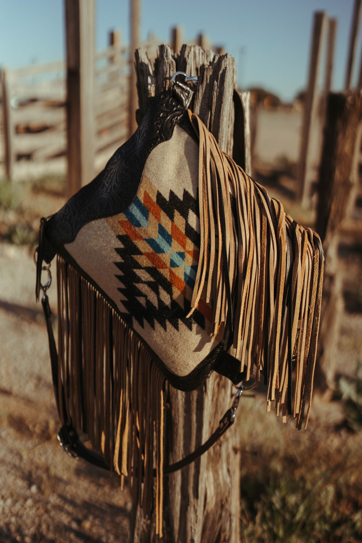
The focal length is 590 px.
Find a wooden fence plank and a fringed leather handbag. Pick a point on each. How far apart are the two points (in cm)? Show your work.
Wooden fence plank: at (310, 107), depth ≈ 394.8 cm
Fringed leather handbag: at (172, 293), depth ≈ 83.2 cm
Offset in the image plane ≈ 143.0 cm
Depth offset = 394.8 - 83.2 = 311.6 cm
Total distance = sqrt(offset in the image plane^2 + depth offset^2) = sqrt(143.0^2 + 311.6^2) = 342.8 cm
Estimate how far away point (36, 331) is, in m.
2.408
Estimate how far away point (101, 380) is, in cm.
96.1
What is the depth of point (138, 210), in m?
0.833
